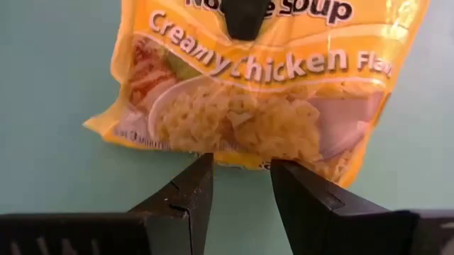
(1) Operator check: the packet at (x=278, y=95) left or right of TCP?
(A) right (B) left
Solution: A
